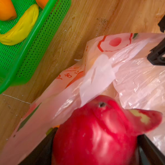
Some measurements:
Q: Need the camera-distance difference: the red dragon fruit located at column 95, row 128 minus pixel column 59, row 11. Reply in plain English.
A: Looks like -19.2cm.
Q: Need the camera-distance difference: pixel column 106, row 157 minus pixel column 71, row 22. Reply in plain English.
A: Looks like -23.4cm.
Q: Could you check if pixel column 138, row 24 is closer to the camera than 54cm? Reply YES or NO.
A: YES
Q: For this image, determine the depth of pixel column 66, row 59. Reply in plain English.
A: It's roughly 28.6cm from the lens.
